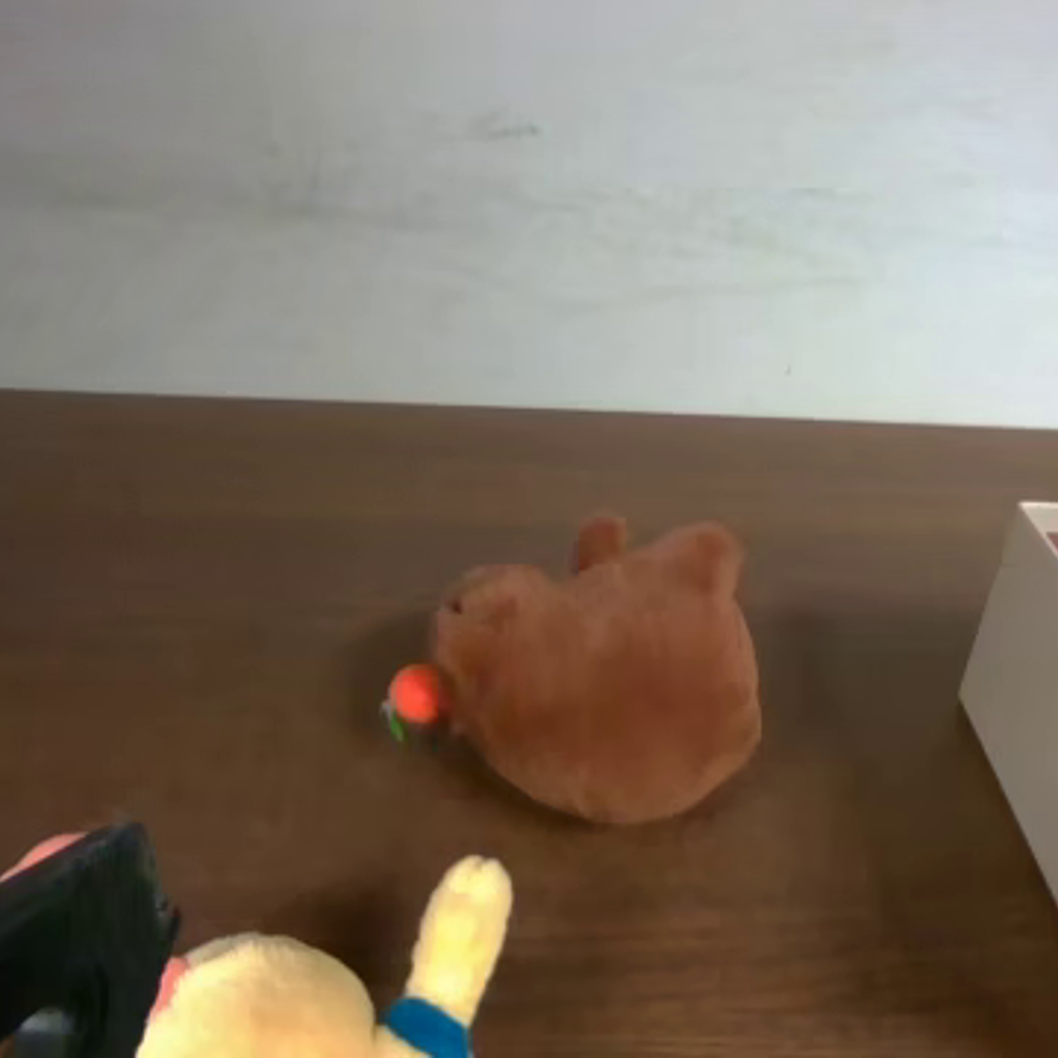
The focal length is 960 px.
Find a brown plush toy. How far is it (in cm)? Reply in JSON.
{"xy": [589, 680], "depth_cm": 29.7}
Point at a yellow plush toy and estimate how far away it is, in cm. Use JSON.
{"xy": [263, 1000], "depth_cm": 19.7}
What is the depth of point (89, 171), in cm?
54.0
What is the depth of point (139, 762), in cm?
33.4
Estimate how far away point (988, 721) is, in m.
0.365
